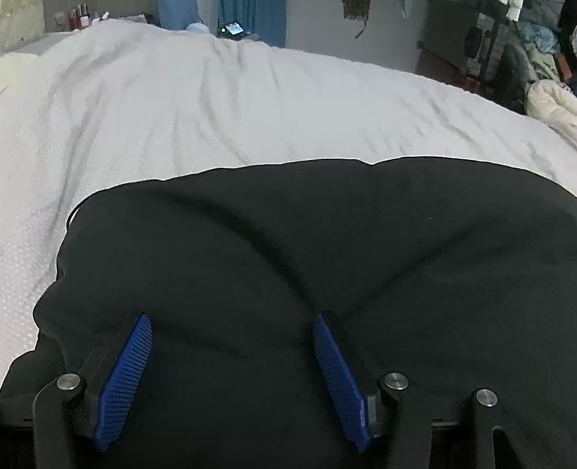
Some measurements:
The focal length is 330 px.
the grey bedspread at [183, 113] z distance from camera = 43.3 cm.
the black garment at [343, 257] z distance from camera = 12.5 cm.
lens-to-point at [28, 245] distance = 22.3 cm.
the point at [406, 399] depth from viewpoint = 6.8 cm.
